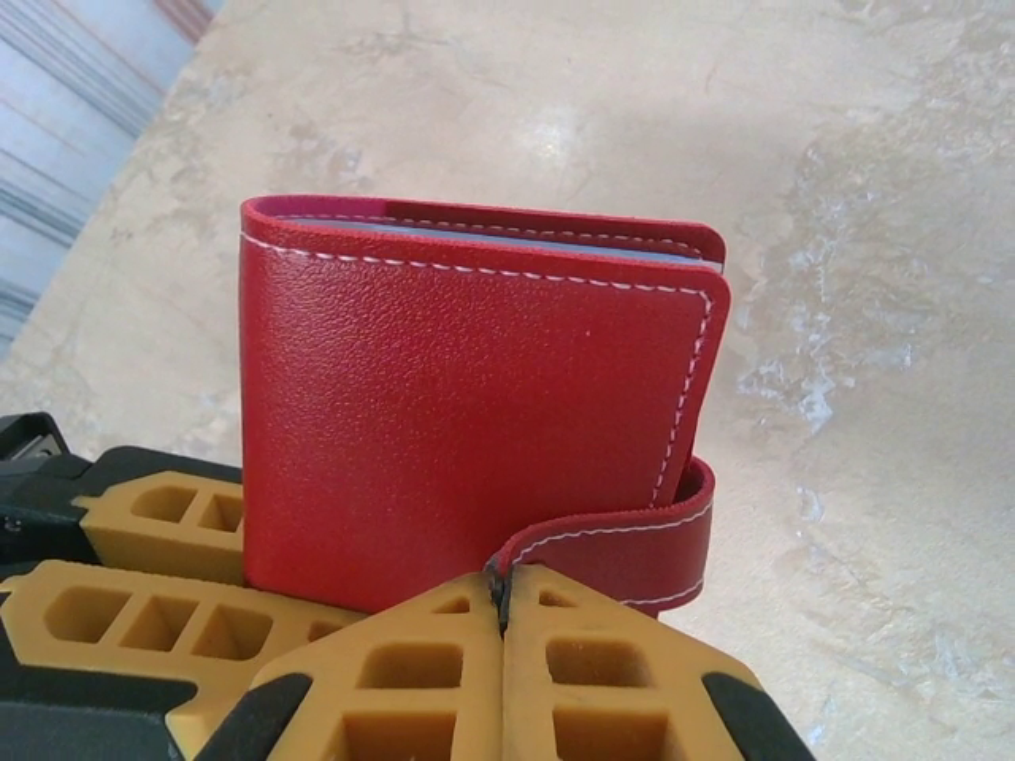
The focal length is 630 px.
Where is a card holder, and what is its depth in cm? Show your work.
Pixel: (478, 379)
Edge pixels: (243, 401), (698, 412)
Size in pixels = sqrt((698 - 243)^2 + (412 - 401)^2) = 455 px
Real size: about 6.9 cm
Distance = focal length * real size / size in pixels = 630 * 6.9 / 455 = 9.6 cm
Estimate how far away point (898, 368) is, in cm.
27.1
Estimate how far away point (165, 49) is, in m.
0.554
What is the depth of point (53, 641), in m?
0.094
